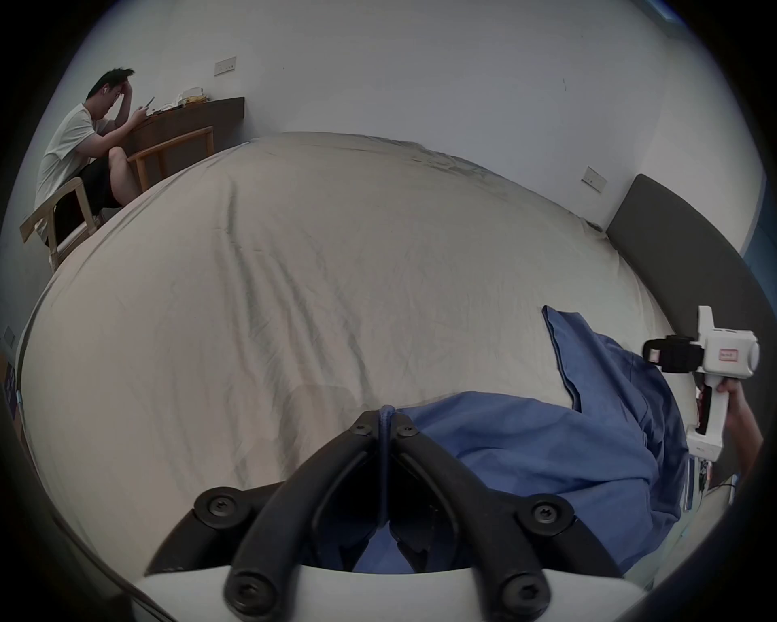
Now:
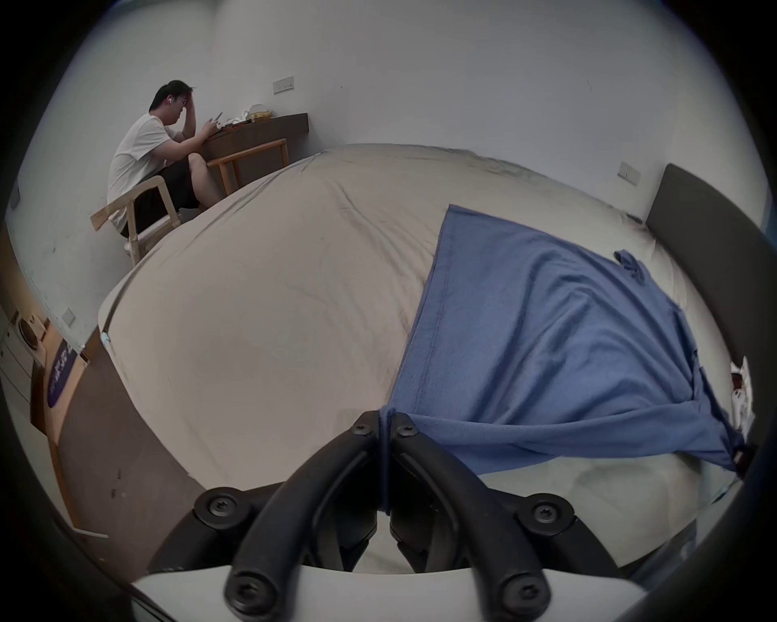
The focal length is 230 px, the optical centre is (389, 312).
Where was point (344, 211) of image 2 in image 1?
[215, 234]
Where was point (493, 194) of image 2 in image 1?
[434, 198]
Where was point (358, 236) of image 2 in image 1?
[211, 283]
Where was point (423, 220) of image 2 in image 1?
[313, 247]
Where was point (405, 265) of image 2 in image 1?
[254, 346]
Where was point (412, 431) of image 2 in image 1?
on the gripper
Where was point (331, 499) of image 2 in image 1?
on the gripper
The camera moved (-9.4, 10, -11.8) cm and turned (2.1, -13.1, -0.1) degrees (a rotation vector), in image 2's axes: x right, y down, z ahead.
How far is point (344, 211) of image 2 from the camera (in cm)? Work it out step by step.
In image 1: (215, 234)
Lens distortion: too large to triangulate
Estimated depth ~ 42.7 cm
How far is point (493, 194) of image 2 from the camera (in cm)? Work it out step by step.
In image 1: (434, 198)
Lens distortion: too large to triangulate
Estimated depth ~ 55.7 cm
